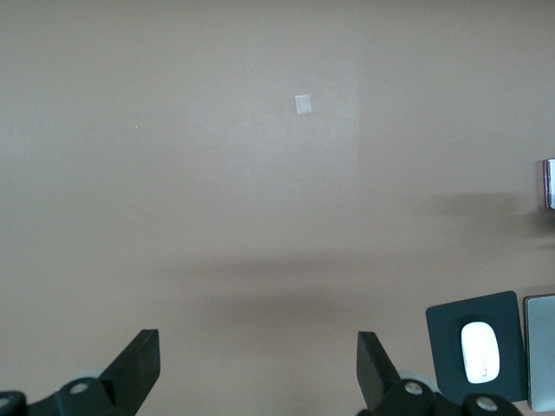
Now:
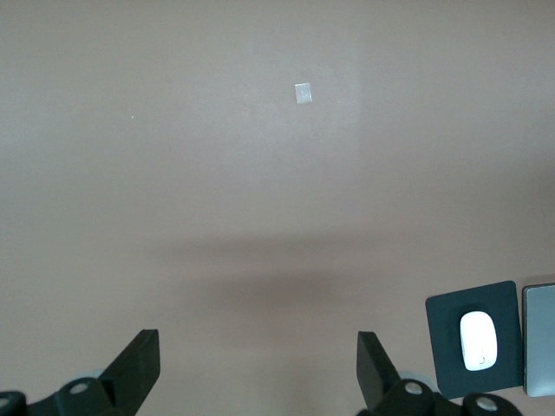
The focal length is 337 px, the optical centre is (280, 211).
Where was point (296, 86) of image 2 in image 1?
[296, 97]
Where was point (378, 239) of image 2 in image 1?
[378, 248]
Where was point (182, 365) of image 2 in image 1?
[180, 375]
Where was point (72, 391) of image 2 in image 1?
on the gripper
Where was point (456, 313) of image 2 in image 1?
[457, 323]
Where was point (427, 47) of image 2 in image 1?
[424, 60]
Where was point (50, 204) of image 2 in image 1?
[53, 212]
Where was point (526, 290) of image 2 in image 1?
[527, 301]
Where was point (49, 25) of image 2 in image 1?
[59, 39]
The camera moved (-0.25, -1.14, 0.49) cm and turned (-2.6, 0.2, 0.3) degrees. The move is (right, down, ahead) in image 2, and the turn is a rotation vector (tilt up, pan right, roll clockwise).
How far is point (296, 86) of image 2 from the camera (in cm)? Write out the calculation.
Same point in image 1: (296, 97)
Lens distortion: small
With the camera's turn undone = (296, 97) rotated by (2.6, -0.2, -0.3) degrees = (294, 80)
Disparity in y = 80 - 86 = -6 px, too small to triangulate
Depth ≈ 53.6 cm
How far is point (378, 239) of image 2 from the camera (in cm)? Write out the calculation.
Same point in image 1: (378, 248)
Lens distortion: small
With the camera's turn undone = (378, 248) rotated by (2.6, -0.2, -0.3) degrees = (376, 232)
Disparity in y = 232 - 239 = -7 px, too small to triangulate
Depth ≈ 57.3 cm
